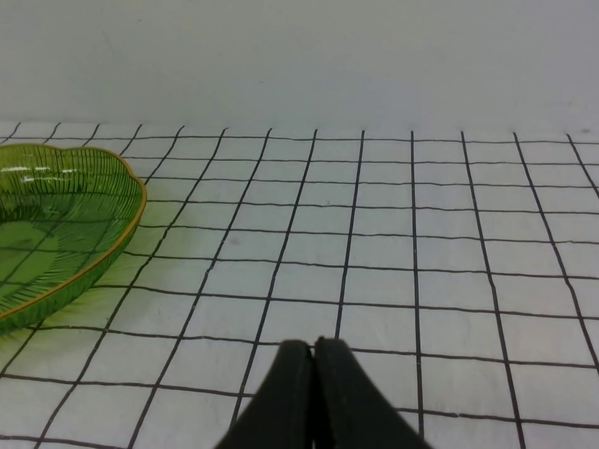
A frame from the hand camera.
Give the depth of the point at (325, 258) relative to the camera.
Options: 4.5 centimetres | 9.3 centimetres | 19.5 centimetres | 40.7 centimetres
=> 40.7 centimetres
Give the depth of the point at (164, 211) relative to the camera.
Options: 70.5 centimetres | 47.1 centimetres
=> 47.1 centimetres
Give the depth of the point at (561, 378) relative to the camera.
Options: 59.6 centimetres | 16.0 centimetres | 30.9 centimetres | 114.8 centimetres
=> 30.9 centimetres
Give the depth of the point at (441, 82) relative to the camera.
Options: 112.2 centimetres | 234.3 centimetres | 488.9 centimetres | 53.8 centimetres
=> 53.8 centimetres
Give the depth of the point at (557, 143) relative to the camera.
Options: 53.7 centimetres | 83.6 centimetres
=> 53.7 centimetres
